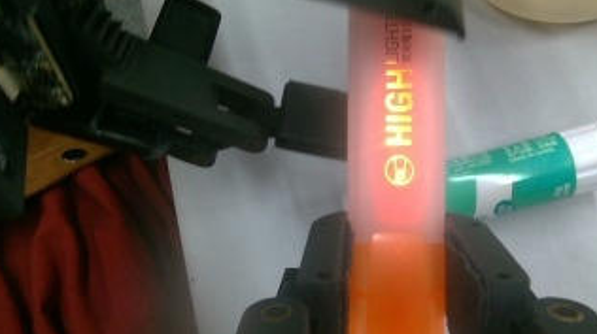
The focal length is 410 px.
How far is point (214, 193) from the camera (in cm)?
19.1
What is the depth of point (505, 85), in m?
0.174
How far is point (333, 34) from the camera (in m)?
0.193
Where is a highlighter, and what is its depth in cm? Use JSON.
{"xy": [395, 48], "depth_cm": 8.2}
